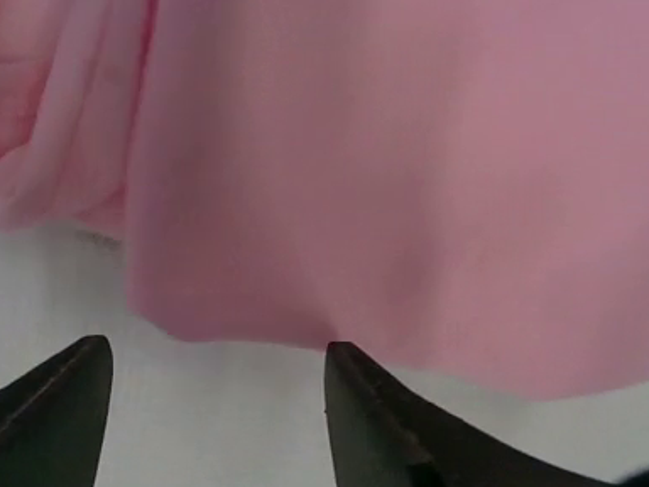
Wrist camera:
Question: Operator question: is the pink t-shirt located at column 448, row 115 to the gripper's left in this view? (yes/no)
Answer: no

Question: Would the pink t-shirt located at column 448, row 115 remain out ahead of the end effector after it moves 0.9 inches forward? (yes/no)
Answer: yes

